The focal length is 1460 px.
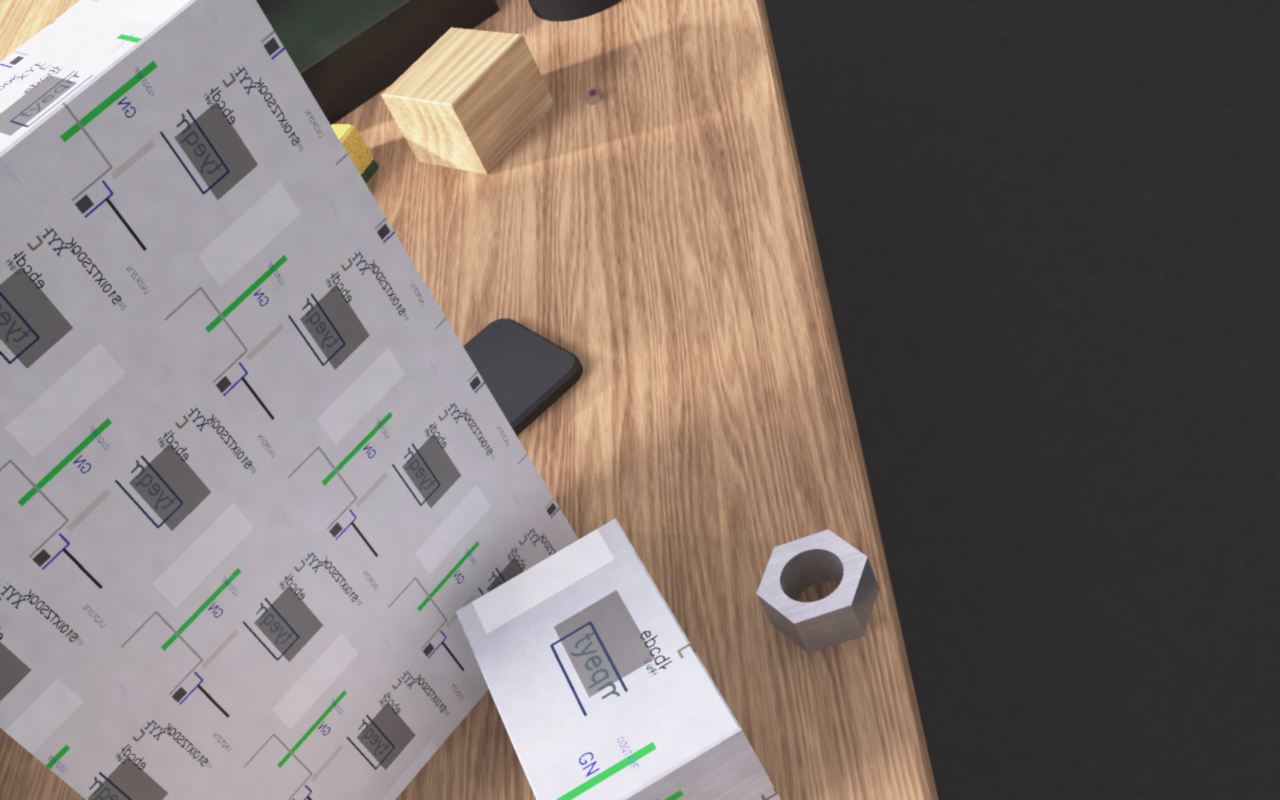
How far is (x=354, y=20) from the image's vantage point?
3.530ft

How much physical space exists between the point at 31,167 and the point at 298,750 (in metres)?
0.235

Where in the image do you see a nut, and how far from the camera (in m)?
(825, 613), 0.540 m

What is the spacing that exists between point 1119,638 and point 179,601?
983mm

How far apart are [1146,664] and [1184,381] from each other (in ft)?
1.078

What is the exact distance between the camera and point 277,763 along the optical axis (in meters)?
0.525

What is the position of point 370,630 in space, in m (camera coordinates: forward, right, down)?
(0.541, -0.100, 0.085)

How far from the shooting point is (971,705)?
127.2 cm

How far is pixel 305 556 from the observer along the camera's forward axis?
50.9 centimetres

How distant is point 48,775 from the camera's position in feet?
2.136

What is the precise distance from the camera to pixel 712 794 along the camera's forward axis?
487 millimetres

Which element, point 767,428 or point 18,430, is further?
point 767,428

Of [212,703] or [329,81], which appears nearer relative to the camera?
[212,703]

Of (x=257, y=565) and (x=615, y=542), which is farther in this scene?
(x=615, y=542)

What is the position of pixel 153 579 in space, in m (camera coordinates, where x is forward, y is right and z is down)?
(0.466, -0.155, 0.057)

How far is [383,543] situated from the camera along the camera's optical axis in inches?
21.01

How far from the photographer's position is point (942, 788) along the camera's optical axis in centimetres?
122.7

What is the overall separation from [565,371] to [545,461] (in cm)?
5.1
